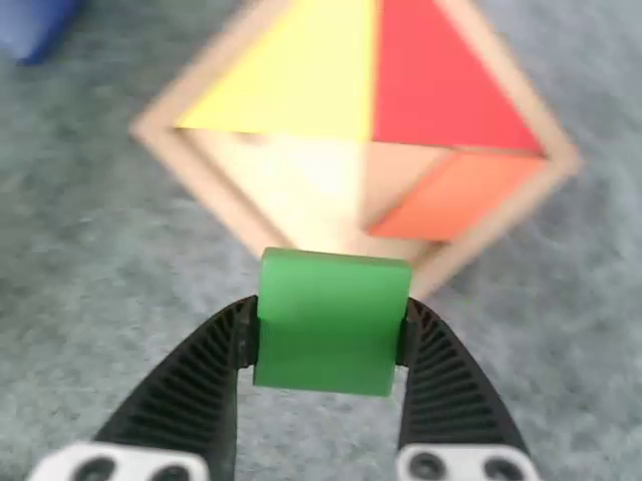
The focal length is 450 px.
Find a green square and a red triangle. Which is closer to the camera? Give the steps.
Green square: at (331, 310), depth ≈ 11.8 cm
Red triangle: at (437, 94), depth ≈ 17.6 cm
Comparison: 11.8 < 17.6
Closer to the camera: green square
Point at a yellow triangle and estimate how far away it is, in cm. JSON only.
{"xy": [302, 82], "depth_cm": 17.3}
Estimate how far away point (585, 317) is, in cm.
21.3
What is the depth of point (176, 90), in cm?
17.1
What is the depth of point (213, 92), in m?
0.17
